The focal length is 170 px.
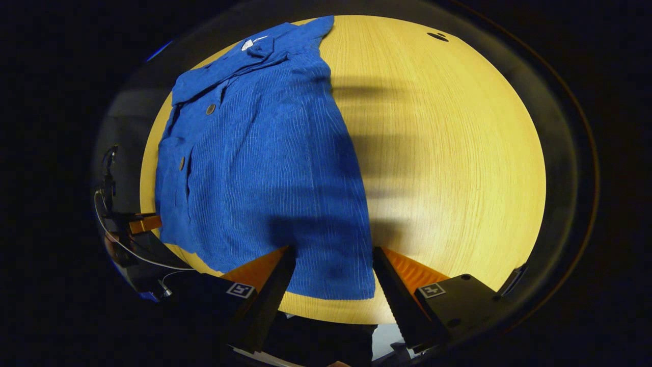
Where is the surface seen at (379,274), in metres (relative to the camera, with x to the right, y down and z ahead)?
(0.044, 0.084, 0.115)

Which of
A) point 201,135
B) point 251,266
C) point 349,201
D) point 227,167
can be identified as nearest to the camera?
point 251,266

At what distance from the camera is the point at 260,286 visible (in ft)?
0.249

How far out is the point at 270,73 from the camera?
16.4 cm

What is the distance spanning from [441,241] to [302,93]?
0.747 feet

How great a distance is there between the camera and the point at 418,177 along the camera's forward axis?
5.27 inches

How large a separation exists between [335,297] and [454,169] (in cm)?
19.3

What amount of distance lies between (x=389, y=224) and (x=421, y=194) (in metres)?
0.043

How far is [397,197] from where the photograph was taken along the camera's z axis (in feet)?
0.452

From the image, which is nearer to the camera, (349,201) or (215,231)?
(349,201)

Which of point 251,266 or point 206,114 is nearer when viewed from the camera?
point 251,266

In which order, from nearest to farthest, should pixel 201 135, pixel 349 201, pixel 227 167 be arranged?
pixel 349 201
pixel 227 167
pixel 201 135

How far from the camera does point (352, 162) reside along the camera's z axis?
14.0 cm

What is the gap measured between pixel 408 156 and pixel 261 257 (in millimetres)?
165

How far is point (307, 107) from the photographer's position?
0.146 meters

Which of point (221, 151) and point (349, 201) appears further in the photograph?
point (221, 151)

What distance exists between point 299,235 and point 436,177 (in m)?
0.144

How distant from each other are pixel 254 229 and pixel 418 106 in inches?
9.08

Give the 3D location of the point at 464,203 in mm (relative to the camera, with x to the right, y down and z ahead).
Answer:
(138, 18, 121)

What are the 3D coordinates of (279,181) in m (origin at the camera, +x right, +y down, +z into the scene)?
(-0.046, -0.006, 0.151)

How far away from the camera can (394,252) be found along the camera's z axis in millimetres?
124

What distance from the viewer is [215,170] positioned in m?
0.170

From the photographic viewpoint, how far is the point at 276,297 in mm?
81
